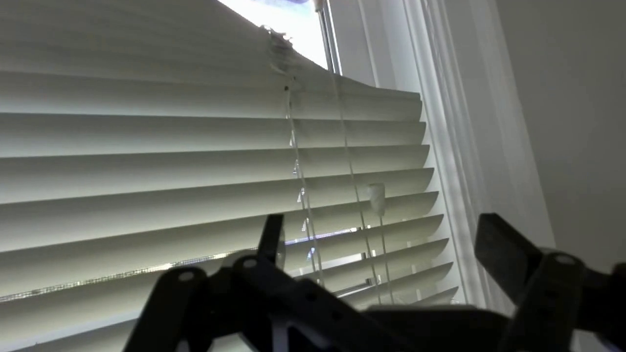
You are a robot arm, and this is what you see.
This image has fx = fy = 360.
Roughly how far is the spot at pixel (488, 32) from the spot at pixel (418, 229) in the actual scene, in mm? 203 millimetres
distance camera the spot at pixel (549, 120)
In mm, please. 379 millimetres
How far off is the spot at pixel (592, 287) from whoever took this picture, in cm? 10.6 centimetres
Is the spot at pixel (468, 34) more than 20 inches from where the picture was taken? nope
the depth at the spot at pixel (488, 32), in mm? 344 millimetres
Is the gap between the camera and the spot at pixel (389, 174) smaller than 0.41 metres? yep
